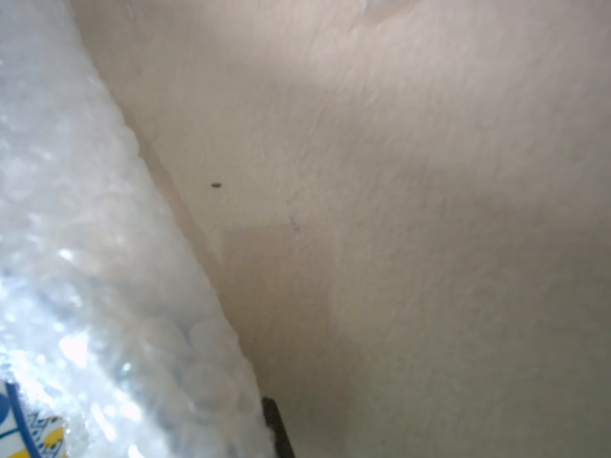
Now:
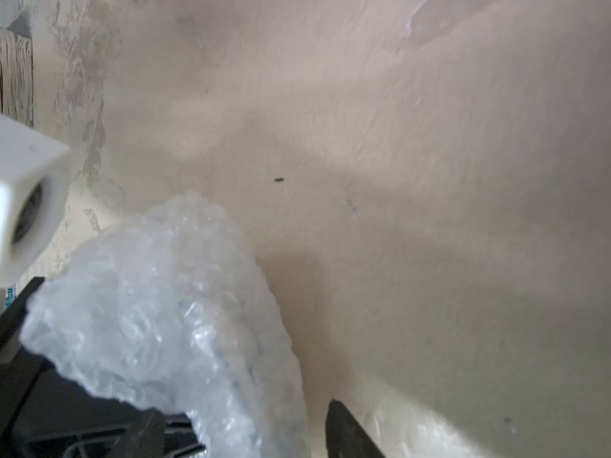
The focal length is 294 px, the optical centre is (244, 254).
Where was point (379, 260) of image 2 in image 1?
[325, 293]
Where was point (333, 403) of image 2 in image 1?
on the gripper
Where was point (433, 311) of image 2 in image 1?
[384, 362]
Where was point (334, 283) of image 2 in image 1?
[274, 315]
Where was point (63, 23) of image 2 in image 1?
out of view
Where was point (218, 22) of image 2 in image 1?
out of view
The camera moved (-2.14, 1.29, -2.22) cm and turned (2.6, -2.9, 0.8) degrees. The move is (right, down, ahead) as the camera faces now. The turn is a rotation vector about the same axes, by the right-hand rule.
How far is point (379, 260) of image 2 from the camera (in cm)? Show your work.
Match in image 1: (325, 293)
Lens distortion: small
With the camera's turn undone = (325, 293) rotated by (-2.6, 2.9, -0.8) degrees = (343, 306)
Shift in y = 306 − 260 = 46 px
Pixels from centre = 306 − 254 = 52 px
Depth = (focal length × move down − pixels from centre × move ahead) ÷ shift = (294 × 1.29 − 52 × (-2.22)) ÷ 46 = (379.26 − (-115.44)) ÷ 46 = 494.7 ÷ 46 = 10.8 cm
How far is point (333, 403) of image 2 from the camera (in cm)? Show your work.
Match in image 1: it moves with the camera, so can't triangulate
Depth by eye ≈ 9.3 cm
